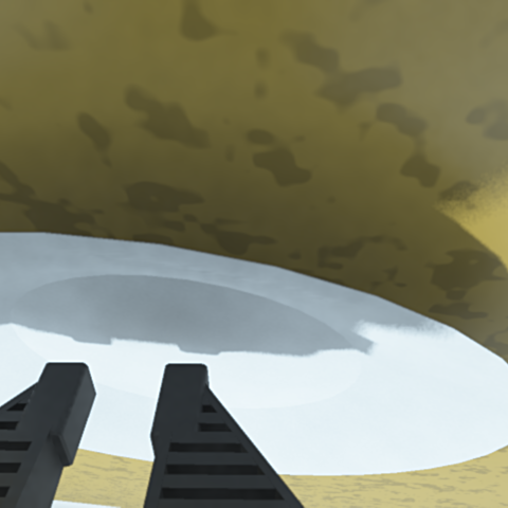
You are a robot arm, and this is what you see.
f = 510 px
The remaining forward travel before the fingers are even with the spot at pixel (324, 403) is 2 centimetres.
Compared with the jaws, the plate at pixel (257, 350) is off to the right.
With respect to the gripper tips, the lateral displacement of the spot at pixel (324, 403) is 5 centimetres right.
